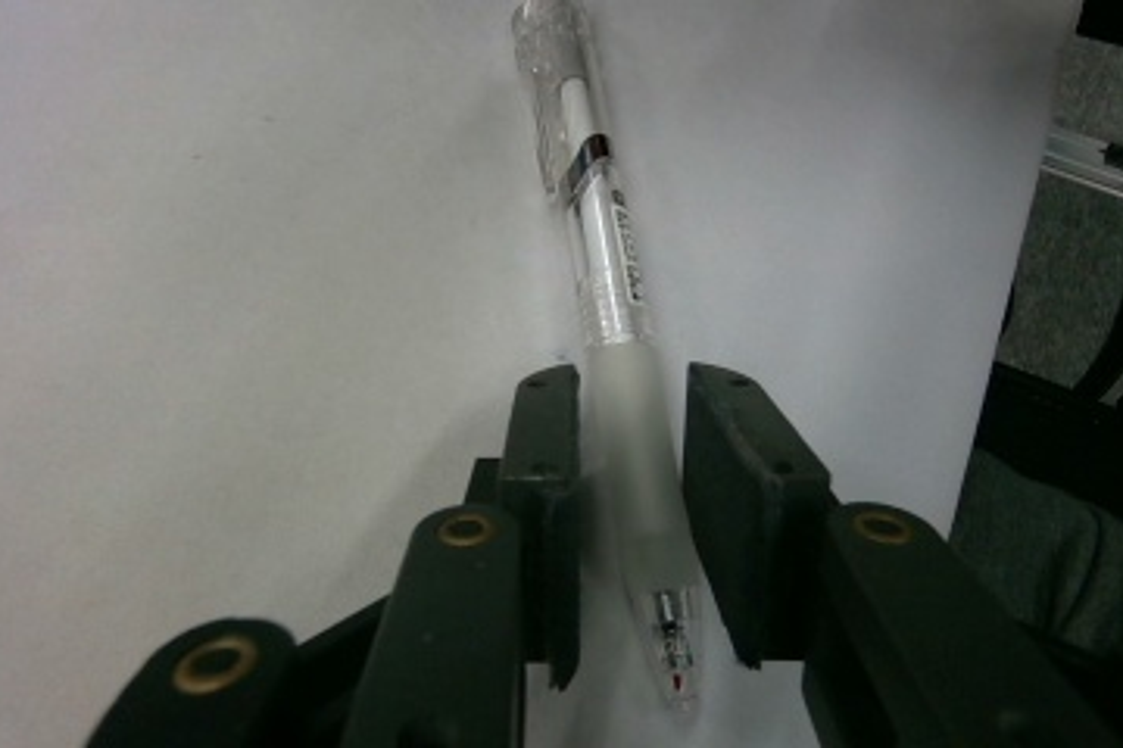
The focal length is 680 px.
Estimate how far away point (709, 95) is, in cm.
14.7
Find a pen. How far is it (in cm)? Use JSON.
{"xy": [550, 32], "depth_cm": 13.8}
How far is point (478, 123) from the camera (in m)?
0.140
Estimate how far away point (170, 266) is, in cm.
12.3
